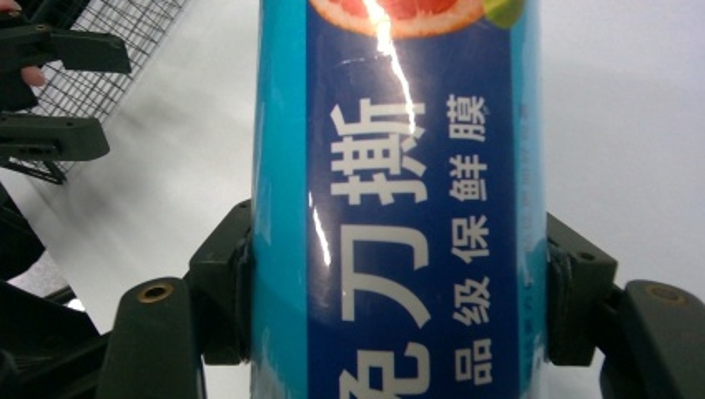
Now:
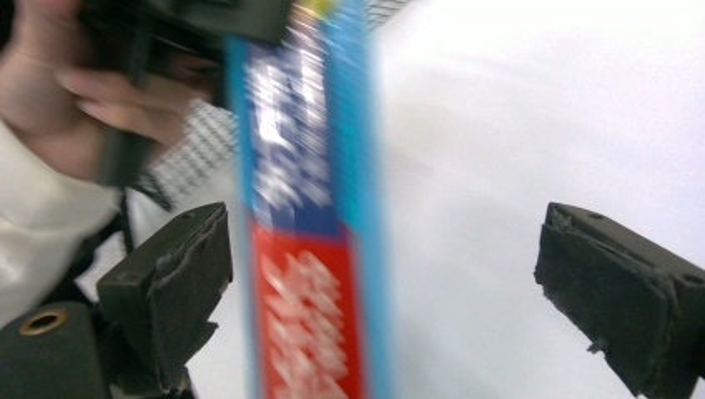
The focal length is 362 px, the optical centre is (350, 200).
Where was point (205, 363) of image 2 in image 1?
hidden
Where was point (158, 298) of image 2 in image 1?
on the gripper
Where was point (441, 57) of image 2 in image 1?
out of view
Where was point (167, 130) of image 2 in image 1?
out of view
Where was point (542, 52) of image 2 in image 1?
out of view
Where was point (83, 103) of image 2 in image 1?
out of view
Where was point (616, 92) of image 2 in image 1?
out of view
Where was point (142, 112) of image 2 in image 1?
out of view
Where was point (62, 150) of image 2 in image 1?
out of view
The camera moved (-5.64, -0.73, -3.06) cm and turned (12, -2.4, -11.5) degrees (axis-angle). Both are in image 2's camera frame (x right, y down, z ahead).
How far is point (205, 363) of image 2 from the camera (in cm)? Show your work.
In image 1: hidden, so can't triangulate
Estimated depth ≈ 25.9 cm
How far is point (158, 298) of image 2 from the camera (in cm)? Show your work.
In image 1: it moves with the camera, so can't triangulate
Estimated depth ≈ 6.3 cm
